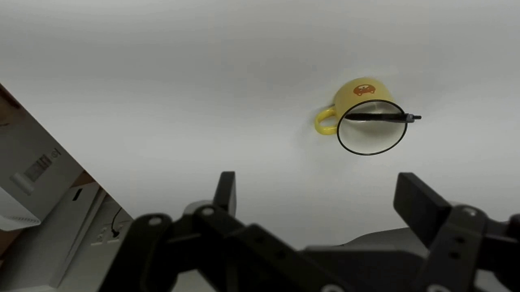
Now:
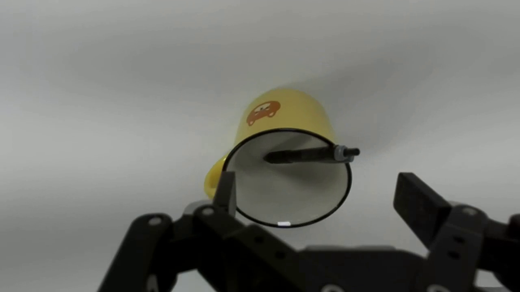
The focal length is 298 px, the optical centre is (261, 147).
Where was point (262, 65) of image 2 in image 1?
[365, 62]
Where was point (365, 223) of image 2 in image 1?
[384, 170]
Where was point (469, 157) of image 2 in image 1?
[457, 139]
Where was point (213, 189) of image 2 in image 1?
[322, 126]
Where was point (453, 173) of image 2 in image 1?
[445, 147]
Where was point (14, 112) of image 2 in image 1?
[205, 57]
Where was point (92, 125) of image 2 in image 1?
[248, 75]
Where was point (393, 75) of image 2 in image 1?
[432, 83]
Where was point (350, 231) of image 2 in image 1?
[373, 174]
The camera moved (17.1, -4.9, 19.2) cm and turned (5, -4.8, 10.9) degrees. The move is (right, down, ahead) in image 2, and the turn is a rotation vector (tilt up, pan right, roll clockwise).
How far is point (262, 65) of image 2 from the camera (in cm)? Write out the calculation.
Same point in image 1: (365, 62)
Lens distortion: small
With the camera's turn undone = (365, 62) rotated by (-5, 4.8, -10.9) degrees = (375, 67)
Parallax in x = 375 - 262 = 113 px
Pixels from centre = 375 - 261 = 114 px
Depth = (focal length × move right - pixels from centre × move ahead) / parallax = (298 × 17.1 - 114 × 19.2) / 113 = (5095.8 - 2188.8) / 113 = 2907 / 113 = 25.7 cm
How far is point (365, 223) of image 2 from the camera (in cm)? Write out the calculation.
Same point in image 1: (384, 170)
Lens distortion: small
With the camera's turn undone = (384, 170) rotated by (-5, 4.8, -10.9) degrees = (420, 170)
Parallax in x = 420 - 365 = 55 px
Pixels from centre = 420 - 261 = 159 px
Depth = (focal length × move right - pixels from centre × move ahead) / parallax = (298 × 17.1 - 159 × 19.2) / 55 = (5095.8 - 3052.8) / 55 = 2043 / 55 = 37.1 cm
